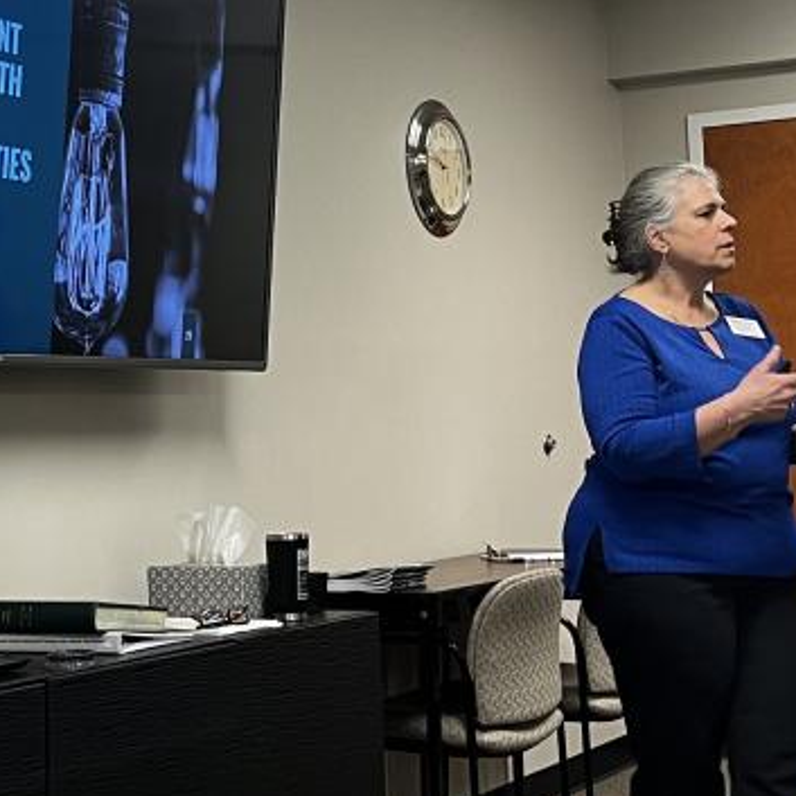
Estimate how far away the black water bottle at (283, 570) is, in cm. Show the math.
Edges: (287, 531), (287, 617)
True size ≈ 17.9 cm
Apparent size = 617 − 531 = 86 px
Focal length ≈ 1590 px
Distance from the camera = focal length × true size / apparent size = 1590 × 17.9 / 86 = 330.9 cm
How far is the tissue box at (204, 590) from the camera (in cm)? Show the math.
Edges: (147, 590), (264, 591)
True size ≈ 23.4 cm
Apparent size = √((264 − 147)² + (591 − 590)²) = 117 px
Distance from the camera = focal length × true size / apparent size = 1590 × 23.4 / 117 = 318.0 cm
